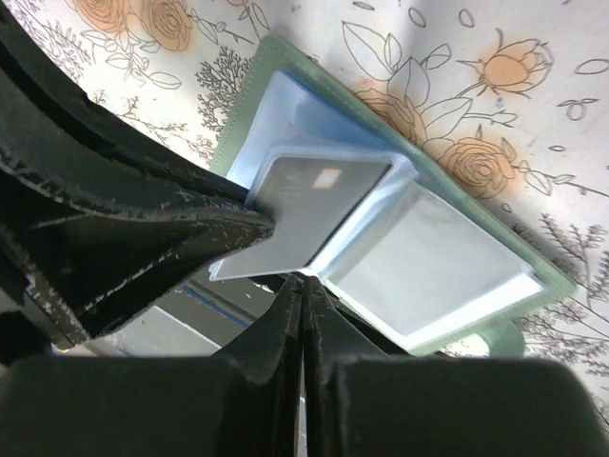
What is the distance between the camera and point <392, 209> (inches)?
Around 7.3 in.
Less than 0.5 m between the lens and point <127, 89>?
Yes.
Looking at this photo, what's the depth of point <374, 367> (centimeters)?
Around 3.3 cm.
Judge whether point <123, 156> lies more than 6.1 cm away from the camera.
Yes.
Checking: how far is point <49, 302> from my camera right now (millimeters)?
Around 108 mm.
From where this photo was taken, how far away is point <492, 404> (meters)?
Around 0.031 m.
